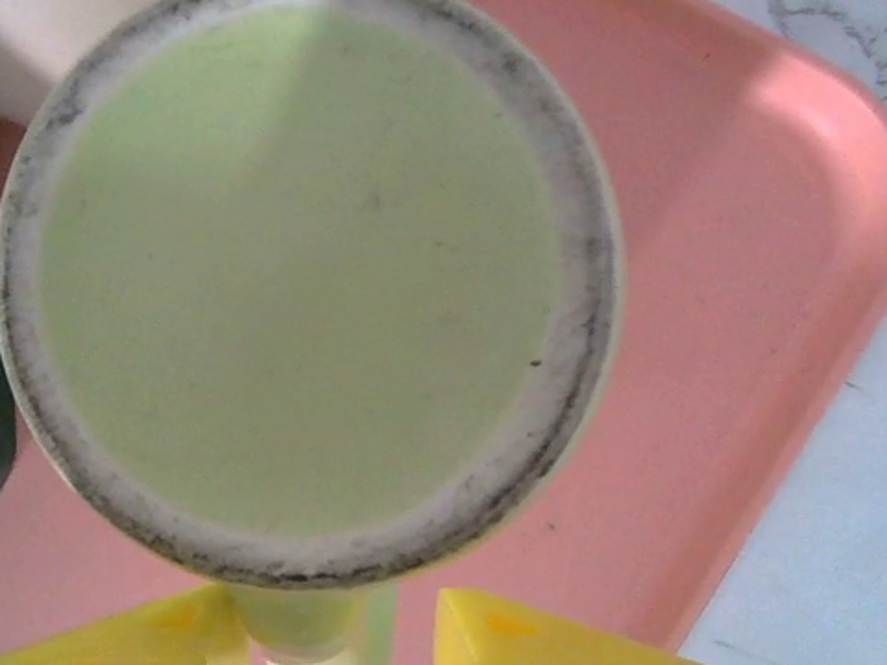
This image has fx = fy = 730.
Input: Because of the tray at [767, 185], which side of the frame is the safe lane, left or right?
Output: left
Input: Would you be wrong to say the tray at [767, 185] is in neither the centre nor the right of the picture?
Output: yes
